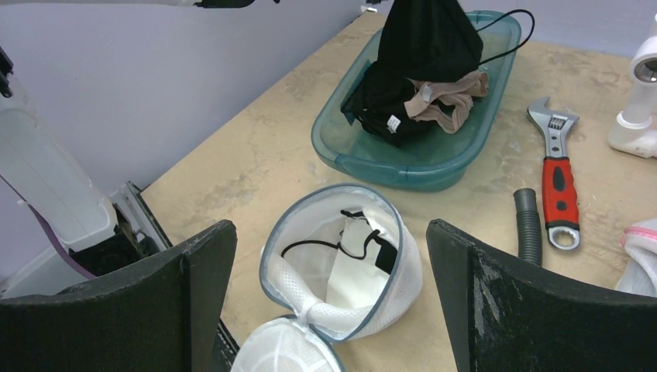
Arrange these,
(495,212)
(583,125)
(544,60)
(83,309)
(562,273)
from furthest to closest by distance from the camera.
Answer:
(544,60)
(583,125)
(495,212)
(562,273)
(83,309)

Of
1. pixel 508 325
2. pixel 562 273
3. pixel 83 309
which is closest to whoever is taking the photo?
pixel 83 309

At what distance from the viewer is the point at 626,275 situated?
29.5cm

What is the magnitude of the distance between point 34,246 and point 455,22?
33.16 inches

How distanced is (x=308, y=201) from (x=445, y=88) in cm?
29.0

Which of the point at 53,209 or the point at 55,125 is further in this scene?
the point at 55,125

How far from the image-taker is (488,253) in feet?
0.33

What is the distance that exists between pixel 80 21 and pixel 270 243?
0.53 m

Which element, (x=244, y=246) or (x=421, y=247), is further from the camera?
(x=244, y=246)

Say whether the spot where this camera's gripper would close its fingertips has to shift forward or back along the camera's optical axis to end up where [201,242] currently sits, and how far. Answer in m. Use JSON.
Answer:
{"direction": "back", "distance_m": 0.037}

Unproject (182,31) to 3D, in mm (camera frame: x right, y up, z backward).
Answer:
(-300, 315, -656)

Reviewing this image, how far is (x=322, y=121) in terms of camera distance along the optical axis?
52.0 cm

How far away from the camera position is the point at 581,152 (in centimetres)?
44.4

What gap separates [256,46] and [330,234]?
0.54m

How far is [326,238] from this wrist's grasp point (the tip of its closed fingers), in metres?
0.28

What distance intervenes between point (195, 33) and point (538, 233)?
694mm

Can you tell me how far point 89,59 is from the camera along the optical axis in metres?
0.58

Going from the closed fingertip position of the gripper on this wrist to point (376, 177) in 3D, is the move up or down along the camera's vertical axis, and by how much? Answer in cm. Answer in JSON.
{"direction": "up", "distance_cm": 3.3}

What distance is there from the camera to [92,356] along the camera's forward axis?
0.205 feet

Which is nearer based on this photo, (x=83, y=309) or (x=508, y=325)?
(x=83, y=309)

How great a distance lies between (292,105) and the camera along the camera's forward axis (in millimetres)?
715

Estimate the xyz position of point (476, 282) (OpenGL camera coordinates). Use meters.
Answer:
(0.042, -0.027, -0.099)

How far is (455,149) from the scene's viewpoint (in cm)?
50.8

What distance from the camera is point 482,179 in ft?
1.53

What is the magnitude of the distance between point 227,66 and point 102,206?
454 millimetres

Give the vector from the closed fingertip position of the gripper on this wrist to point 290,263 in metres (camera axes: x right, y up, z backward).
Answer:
(-0.049, -0.068, -0.236)

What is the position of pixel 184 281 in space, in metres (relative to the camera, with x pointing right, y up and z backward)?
(-0.044, -0.026, -0.099)
